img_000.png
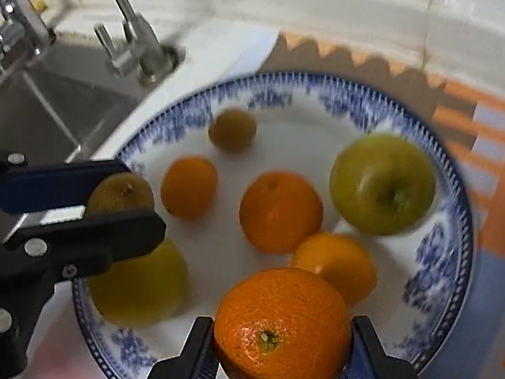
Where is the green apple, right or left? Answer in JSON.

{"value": "right"}

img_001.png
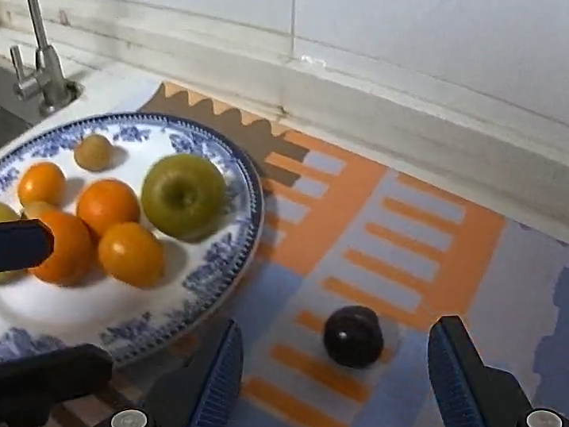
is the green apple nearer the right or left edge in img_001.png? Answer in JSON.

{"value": "left"}

